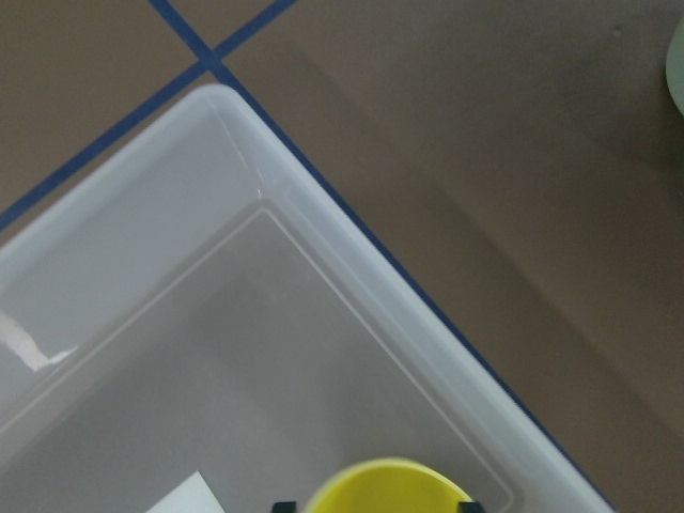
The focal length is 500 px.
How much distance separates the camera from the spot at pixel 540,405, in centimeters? roughly 26.3 cm
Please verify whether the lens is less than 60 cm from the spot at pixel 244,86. yes
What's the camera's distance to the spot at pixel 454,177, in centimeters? roughly 29.4 cm
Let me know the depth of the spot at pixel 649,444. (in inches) roughly 10.0 in
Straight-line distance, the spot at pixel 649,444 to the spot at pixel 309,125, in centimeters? roughly 25.7 cm
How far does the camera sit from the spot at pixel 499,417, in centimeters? roughly 18.0 cm
